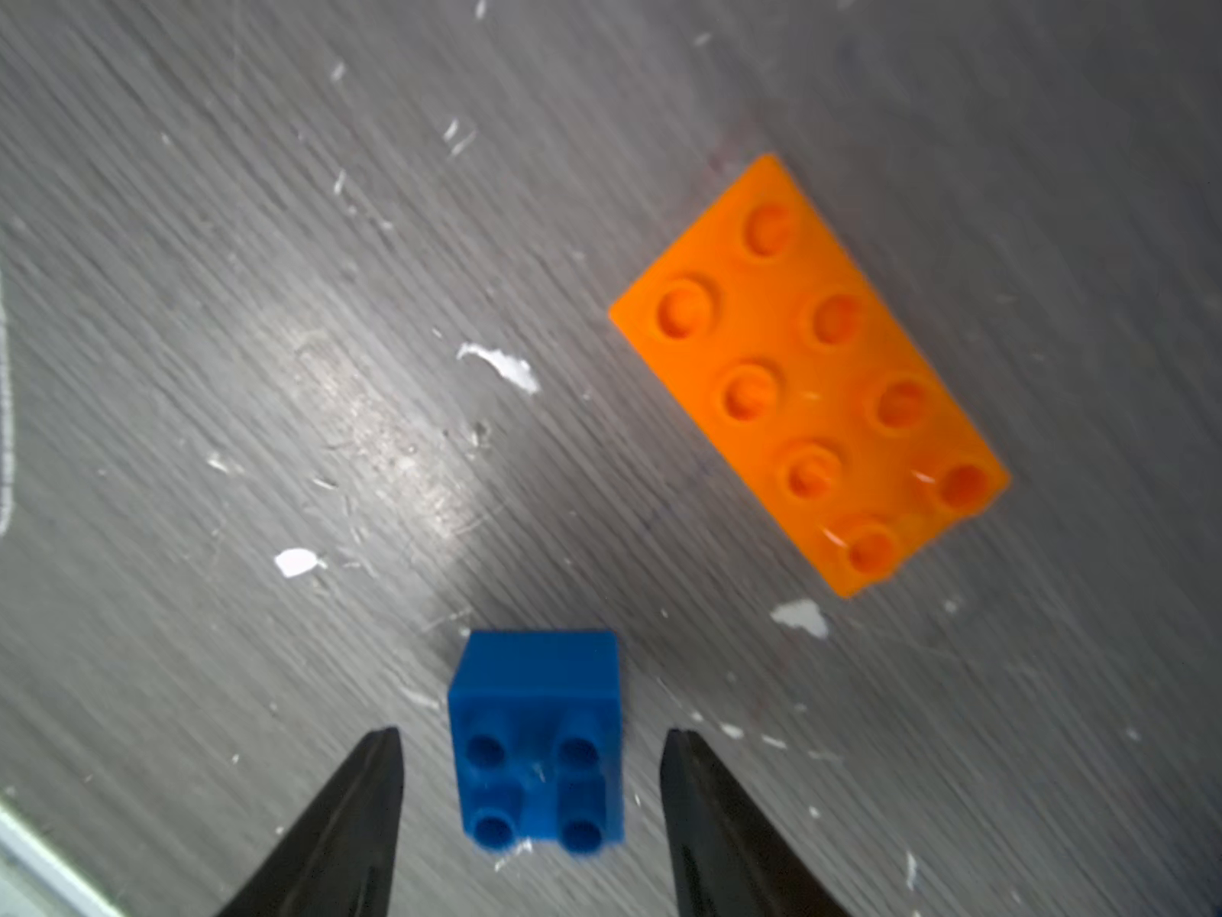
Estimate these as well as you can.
> Turn this photo 90° to the right: does the orange brick seen at (810, 373) end up below or above the blue brick seen at (536, 747)?
Below
> Hooking the orange brick seen at (810, 373) and towing it leftward across the picture would take it which way, away from the centre or toward the centre?
Toward the centre
